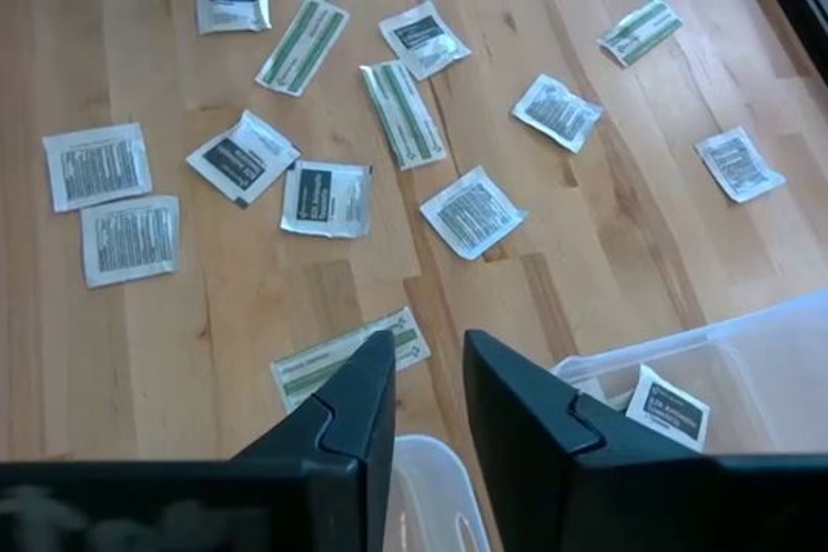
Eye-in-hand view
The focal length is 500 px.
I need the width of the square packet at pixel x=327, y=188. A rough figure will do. 5 centimeters.
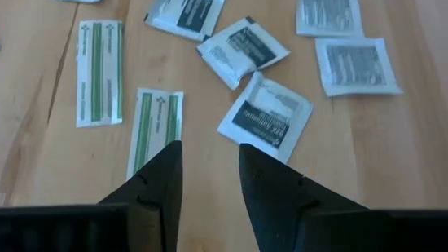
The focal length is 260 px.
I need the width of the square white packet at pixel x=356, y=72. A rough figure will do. 6 centimeters.
